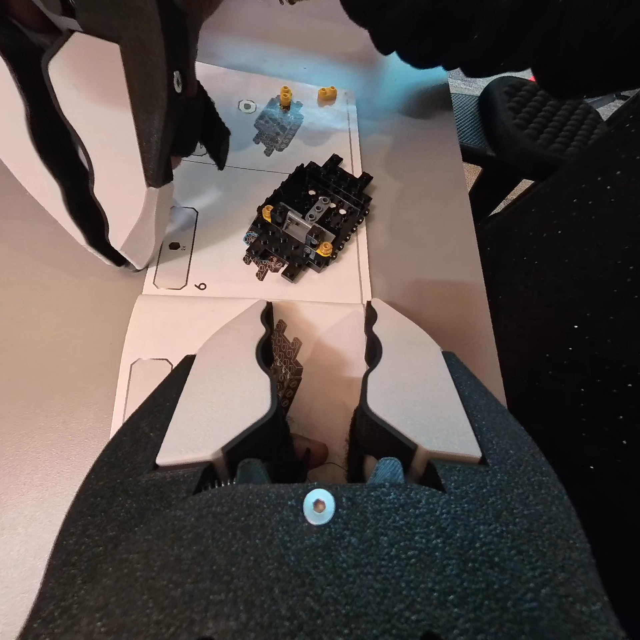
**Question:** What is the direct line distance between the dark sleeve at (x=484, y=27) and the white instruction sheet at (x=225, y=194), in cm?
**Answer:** 20.4 centimetres

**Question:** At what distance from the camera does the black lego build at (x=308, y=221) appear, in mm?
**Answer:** 163 millimetres

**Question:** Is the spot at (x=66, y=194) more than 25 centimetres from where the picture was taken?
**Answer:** No

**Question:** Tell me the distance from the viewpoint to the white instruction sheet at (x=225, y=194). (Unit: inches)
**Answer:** 6.8 inches

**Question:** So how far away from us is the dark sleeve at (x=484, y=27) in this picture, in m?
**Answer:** 0.178 metres

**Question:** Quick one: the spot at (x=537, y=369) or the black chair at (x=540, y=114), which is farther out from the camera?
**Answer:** The black chair at (x=540, y=114)

